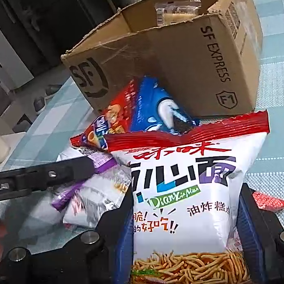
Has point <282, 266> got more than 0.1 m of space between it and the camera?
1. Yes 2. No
2
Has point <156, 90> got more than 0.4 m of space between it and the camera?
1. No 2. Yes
1
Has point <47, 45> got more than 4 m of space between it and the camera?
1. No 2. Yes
1
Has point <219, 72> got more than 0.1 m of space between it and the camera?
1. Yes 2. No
1
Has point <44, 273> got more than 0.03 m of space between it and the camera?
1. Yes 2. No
1
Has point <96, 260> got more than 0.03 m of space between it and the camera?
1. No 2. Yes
2
